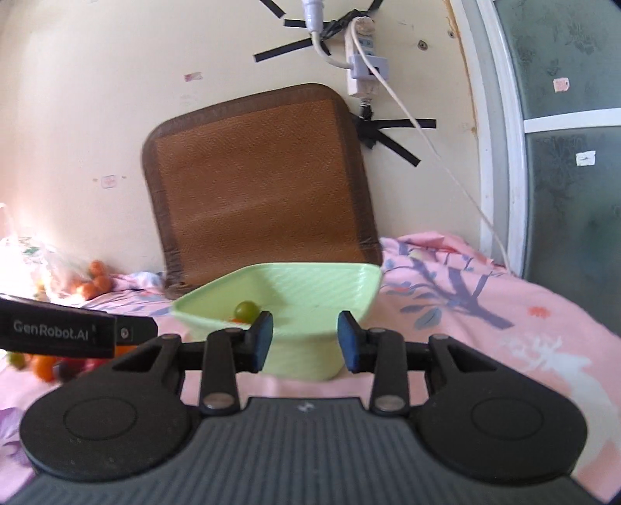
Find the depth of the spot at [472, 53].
414 millimeters
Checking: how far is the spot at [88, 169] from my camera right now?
458 millimeters
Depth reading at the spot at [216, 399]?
57 millimeters
